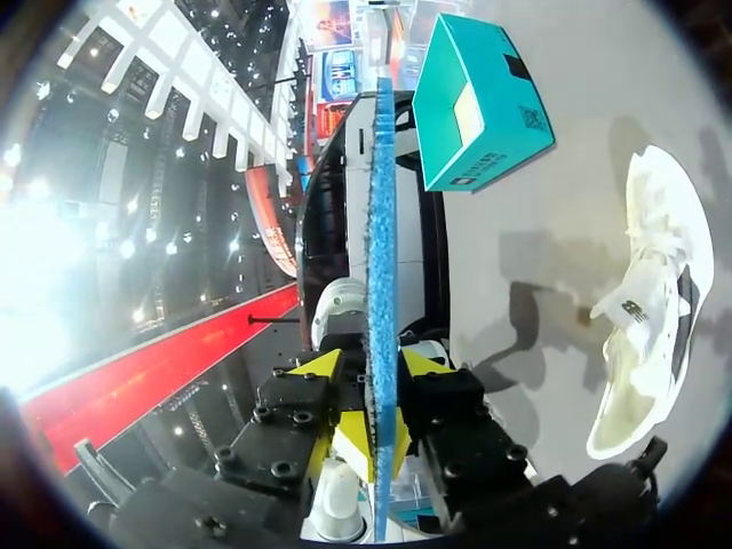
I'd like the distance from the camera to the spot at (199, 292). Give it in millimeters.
Maybe 5021 mm.
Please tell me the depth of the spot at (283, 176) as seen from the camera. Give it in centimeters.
675.4 cm or so.
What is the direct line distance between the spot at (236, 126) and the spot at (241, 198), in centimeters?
I'd say 235.5 cm.
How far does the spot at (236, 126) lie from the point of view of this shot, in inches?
Looks like 226.0 in.
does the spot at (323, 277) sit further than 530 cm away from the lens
nope
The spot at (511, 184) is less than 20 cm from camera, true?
nope
